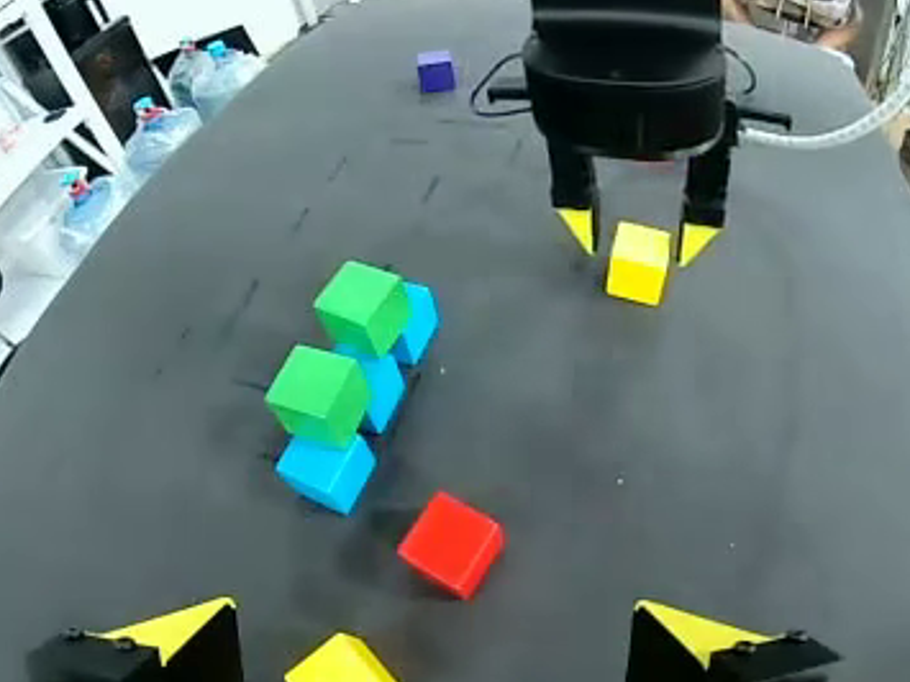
Suppose one were moved onto the camera's line of sight to the other, both keeping their distances. Which of the purple cube located at (434, 73) or the red cube located at (452, 544) would do the blocking? The red cube.
Which fits the blank to make this true, closer to or farther from: 'the red cube located at (452, 544) is ___ the camera than the purple cube located at (434, 73)'? Closer to.
